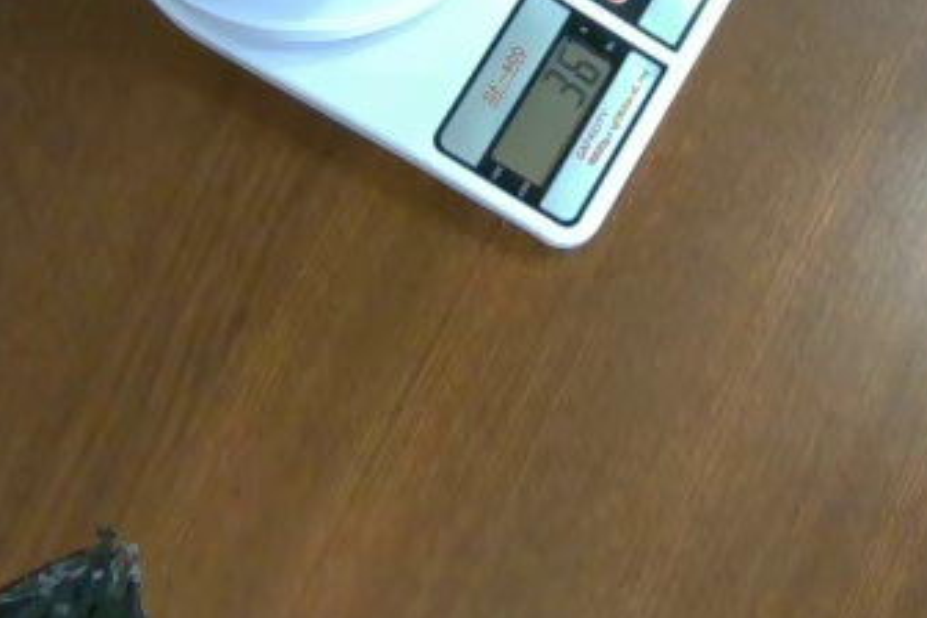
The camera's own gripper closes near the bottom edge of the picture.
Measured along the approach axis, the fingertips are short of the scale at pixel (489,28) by 0.241 m.
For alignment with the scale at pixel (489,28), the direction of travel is left.
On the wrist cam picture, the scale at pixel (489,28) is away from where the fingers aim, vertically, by 0.018 m up.
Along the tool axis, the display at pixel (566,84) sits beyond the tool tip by 0.236 m.
